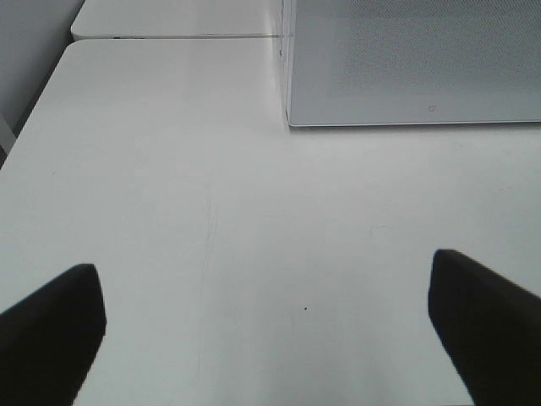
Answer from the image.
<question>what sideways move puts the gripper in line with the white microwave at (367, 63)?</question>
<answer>Right: 0.114 m</answer>
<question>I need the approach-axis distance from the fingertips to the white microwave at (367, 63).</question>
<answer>0.377 m</answer>
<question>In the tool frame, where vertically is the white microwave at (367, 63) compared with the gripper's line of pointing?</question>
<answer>Up: 0.034 m</answer>
